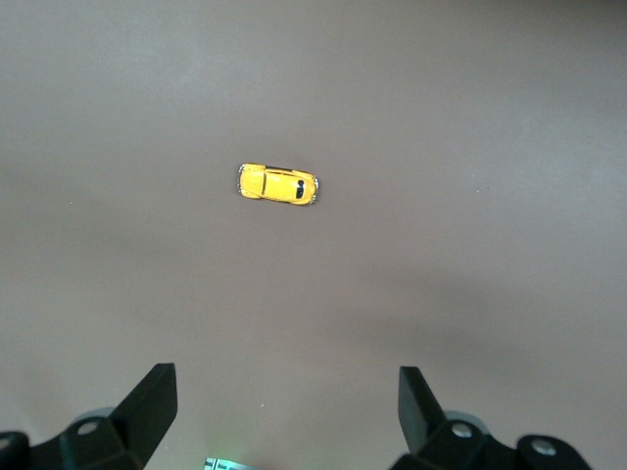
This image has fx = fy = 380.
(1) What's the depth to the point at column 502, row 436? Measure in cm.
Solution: Around 62.4 centimeters.
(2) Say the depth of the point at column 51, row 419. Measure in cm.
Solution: Around 64.4 centimeters.
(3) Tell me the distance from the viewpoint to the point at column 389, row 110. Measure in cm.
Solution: Around 52.2 centimeters.
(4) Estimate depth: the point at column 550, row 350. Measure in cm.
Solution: Around 59.0 centimeters.
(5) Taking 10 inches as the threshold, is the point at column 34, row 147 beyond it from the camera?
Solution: Yes.
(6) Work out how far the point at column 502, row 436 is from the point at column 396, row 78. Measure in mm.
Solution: Around 592 millimeters.
